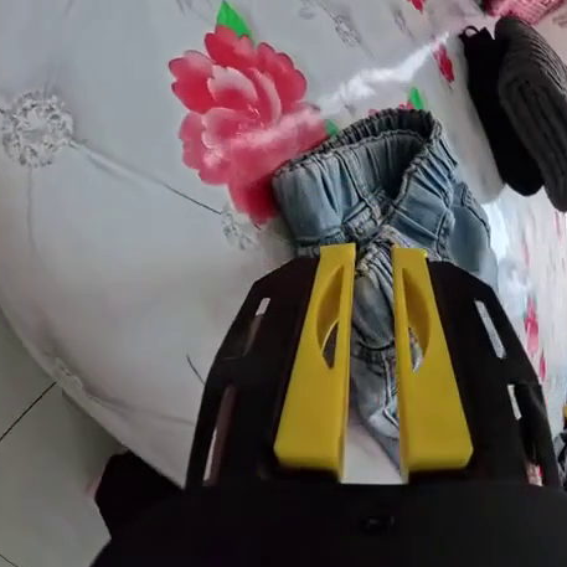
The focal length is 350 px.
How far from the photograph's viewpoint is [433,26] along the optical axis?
424mm

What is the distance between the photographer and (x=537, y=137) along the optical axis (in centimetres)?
45.5

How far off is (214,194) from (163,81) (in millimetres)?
70

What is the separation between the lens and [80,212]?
0.482 feet

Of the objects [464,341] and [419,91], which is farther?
[419,91]

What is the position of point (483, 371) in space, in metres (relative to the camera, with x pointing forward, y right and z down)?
(0.071, 0.045, 0.022)

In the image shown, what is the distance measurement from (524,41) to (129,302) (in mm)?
660

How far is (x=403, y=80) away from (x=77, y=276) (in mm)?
378

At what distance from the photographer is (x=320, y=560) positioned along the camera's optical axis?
1.76 inches

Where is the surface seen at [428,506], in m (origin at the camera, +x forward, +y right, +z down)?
(0.047, 0.021, 0.037)

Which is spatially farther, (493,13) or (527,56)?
(493,13)

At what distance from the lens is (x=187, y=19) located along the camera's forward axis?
0.181 metres

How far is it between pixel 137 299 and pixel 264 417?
114 mm

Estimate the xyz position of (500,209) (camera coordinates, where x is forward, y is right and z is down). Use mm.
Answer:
(548, 397, -136)

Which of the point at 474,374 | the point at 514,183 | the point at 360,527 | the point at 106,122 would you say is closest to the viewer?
the point at 360,527

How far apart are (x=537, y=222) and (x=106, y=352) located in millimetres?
1052

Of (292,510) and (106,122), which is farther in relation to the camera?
(106,122)

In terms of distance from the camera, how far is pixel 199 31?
18.6cm

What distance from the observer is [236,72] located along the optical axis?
0.205 m

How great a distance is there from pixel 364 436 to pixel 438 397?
215 millimetres

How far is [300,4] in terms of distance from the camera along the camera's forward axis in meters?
0.245

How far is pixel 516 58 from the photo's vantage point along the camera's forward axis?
385mm

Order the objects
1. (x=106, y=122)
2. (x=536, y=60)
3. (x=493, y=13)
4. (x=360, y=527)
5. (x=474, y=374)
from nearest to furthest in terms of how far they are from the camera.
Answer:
1. (x=360, y=527)
2. (x=474, y=374)
3. (x=106, y=122)
4. (x=536, y=60)
5. (x=493, y=13)
